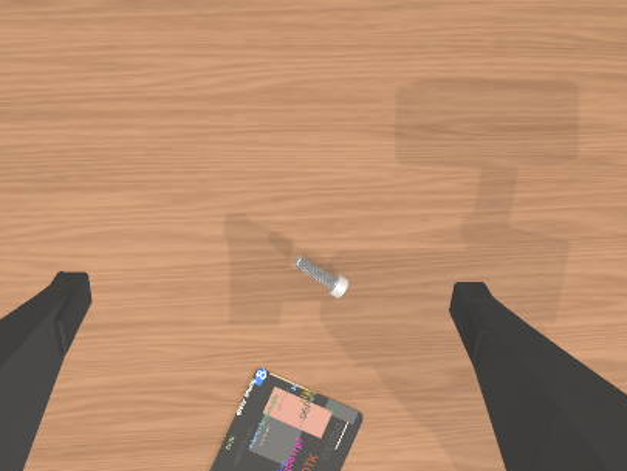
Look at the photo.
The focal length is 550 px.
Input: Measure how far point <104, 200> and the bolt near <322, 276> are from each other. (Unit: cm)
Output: roughly 10.1 cm
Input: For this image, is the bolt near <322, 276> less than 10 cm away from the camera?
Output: no
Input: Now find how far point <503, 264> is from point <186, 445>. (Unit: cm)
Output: roughly 16.6 cm
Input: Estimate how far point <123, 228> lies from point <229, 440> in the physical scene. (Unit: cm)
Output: roughly 10.5 cm
